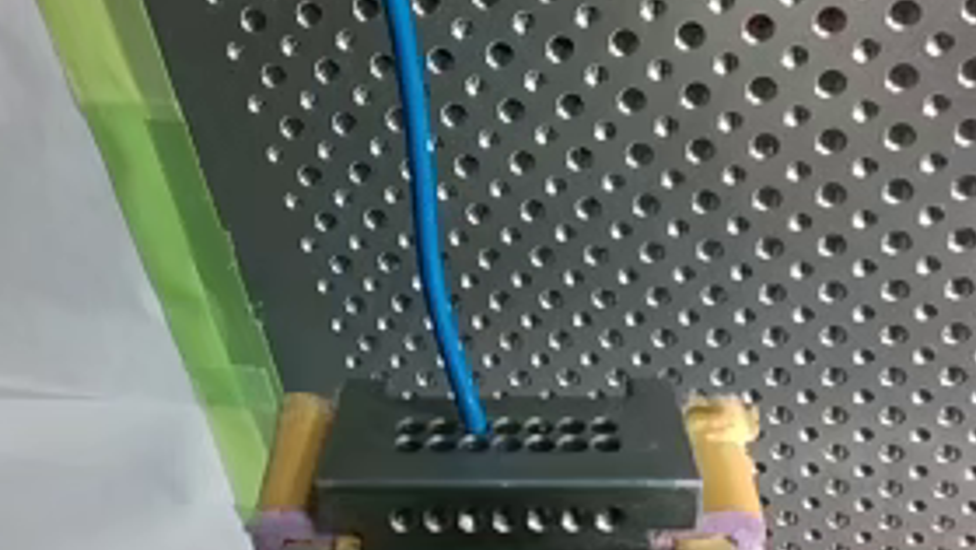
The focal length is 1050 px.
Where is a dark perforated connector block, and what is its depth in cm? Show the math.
Location: (505, 481)
Opposite edges: (320, 465), (694, 469)
Size in pixels = sqrt((694 - 320)^2 + (469 - 465)^2) = 374 px
True size ≈ 3.9 cm
Distance = focal length * true size / size in pixels = 1050 * 3.9 / 374 = 10.9 cm
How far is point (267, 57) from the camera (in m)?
0.35
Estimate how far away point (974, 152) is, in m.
0.33
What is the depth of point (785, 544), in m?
0.46
